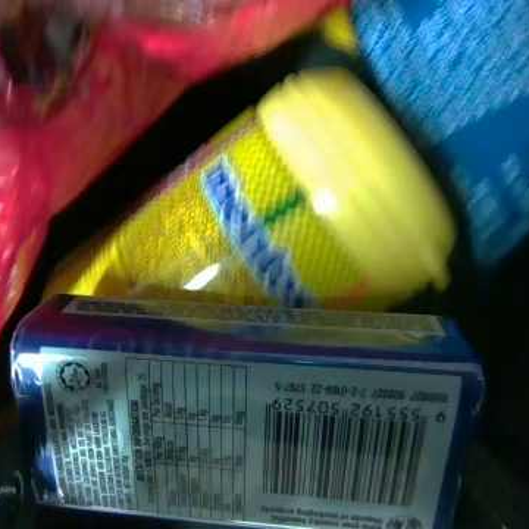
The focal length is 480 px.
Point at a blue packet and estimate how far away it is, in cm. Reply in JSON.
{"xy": [219, 413], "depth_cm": 7.6}
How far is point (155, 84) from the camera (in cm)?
8.4
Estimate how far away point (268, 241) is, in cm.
8.8
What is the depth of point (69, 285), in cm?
9.8
